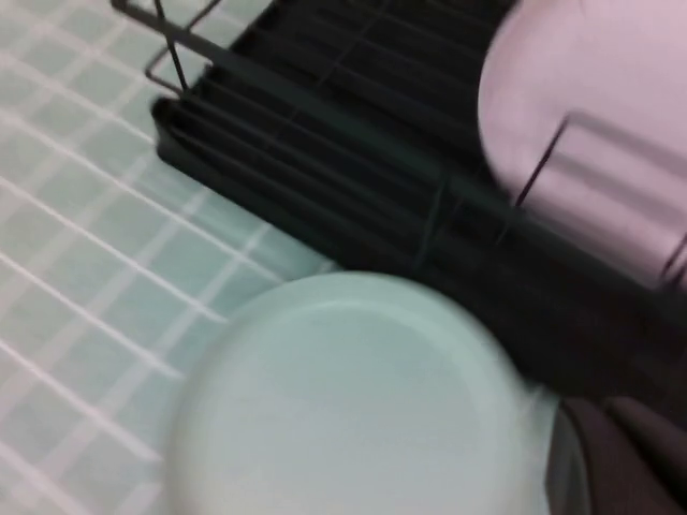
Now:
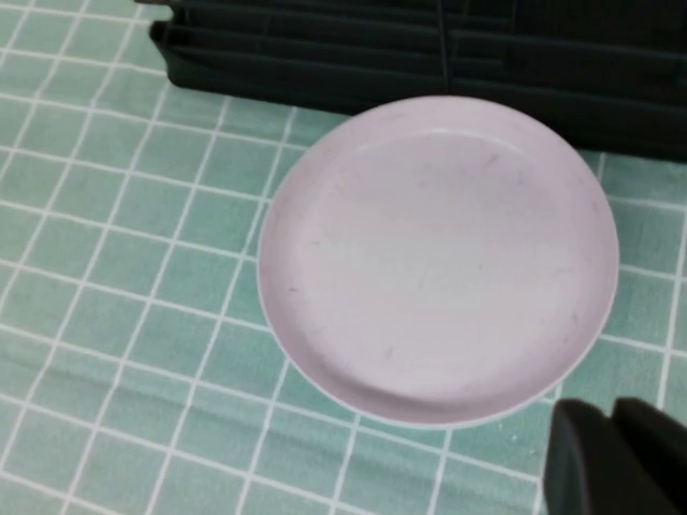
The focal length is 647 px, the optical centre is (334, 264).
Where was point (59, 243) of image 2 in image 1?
out of view
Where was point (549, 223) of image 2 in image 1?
[467, 440]
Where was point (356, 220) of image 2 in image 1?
[284, 364]
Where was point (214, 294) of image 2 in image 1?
[109, 388]
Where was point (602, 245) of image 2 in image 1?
[511, 485]
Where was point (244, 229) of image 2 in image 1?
[168, 329]
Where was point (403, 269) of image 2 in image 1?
[310, 434]
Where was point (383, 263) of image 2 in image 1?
[294, 419]
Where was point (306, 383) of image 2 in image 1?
out of view
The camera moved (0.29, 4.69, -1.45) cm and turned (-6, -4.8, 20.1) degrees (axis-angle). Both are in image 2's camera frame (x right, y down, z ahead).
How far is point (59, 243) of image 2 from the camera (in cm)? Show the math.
In image 1: out of view, so can't triangulate
Estimated depth: about 43.2 cm
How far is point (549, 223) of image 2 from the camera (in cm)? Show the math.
In image 1: (467, 440)
Lens distortion: small
Without the rotation = (467, 440) rotated by (6, 4.8, -20.1) degrees = (562, 308)
Shift in y = 308 - 223 = 85 px
Pixels from centre = 308 - 264 = 44 px
Depth = (focal length * move down - pixels from centre * move ahead) / shift = (647 * 4.69 - 44 * (-1.45)) / 85 = (3034.43 - (-63.8)) / 85 = 3098.23 / 85 = 36.4 cm
